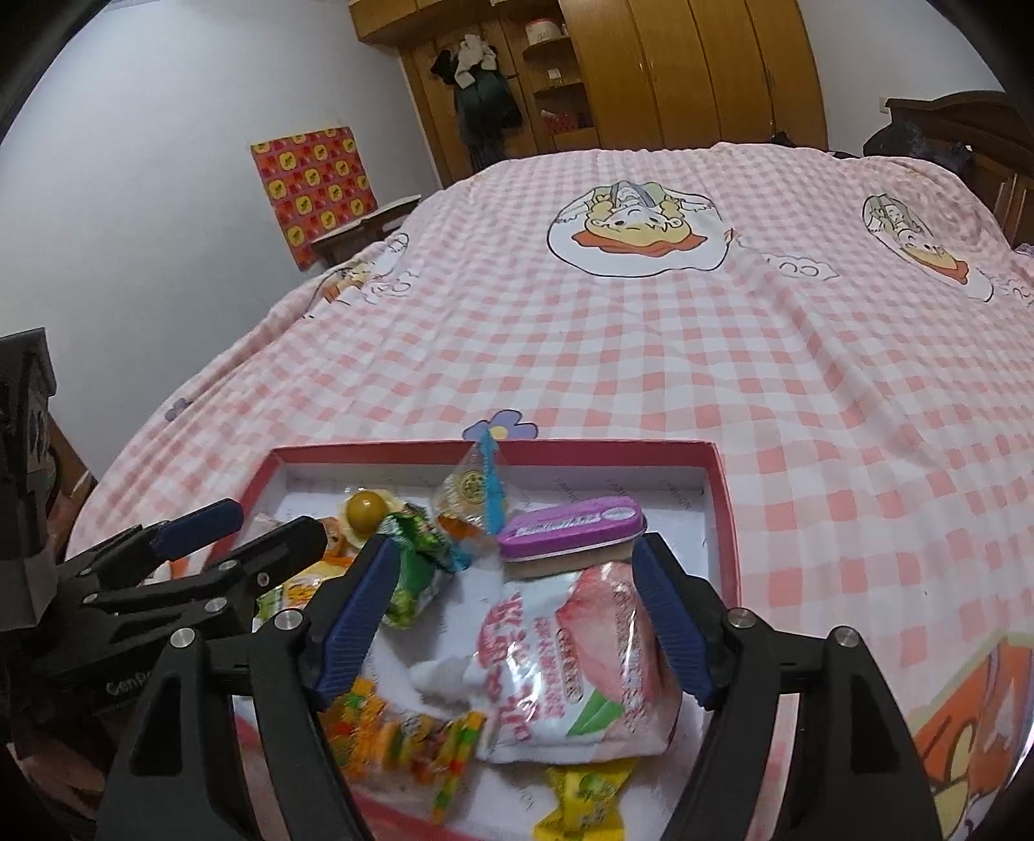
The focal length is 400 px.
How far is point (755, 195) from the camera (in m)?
0.484
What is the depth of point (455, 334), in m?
0.364
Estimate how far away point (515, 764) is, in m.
0.112
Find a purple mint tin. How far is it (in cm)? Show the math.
Pixel: (601, 521)
Edges: (498, 542), (642, 513)
Span in pixels = sqrt((642 - 498)^2 + (542 - 513)^2) = 147 px
Real span ≈ 5.4 cm
Depth = focal length * real span / span in pixels = 400 * 5.4 / 147 = 14.7 cm
